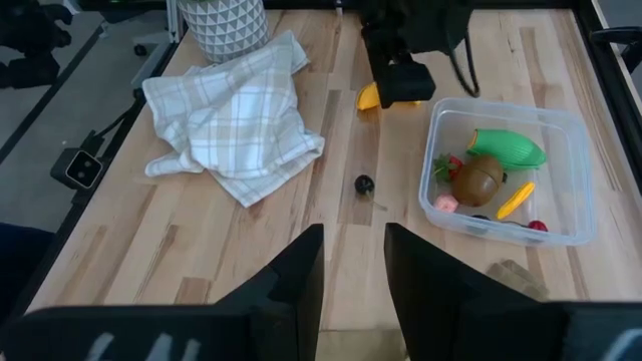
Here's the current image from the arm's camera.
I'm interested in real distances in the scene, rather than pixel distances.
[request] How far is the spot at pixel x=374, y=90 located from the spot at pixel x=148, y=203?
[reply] 14.2 inches
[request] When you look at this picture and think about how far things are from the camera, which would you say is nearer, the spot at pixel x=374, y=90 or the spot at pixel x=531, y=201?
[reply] the spot at pixel x=531, y=201
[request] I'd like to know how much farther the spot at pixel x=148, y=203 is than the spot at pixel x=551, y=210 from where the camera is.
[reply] 2.3 inches
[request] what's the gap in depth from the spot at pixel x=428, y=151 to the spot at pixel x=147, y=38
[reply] 59.2 inches
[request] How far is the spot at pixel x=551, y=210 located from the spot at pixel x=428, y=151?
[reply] 6.7 inches
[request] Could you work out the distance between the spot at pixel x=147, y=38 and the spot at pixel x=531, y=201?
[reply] 84.6 inches
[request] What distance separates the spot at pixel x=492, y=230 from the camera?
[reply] 13.0 inches
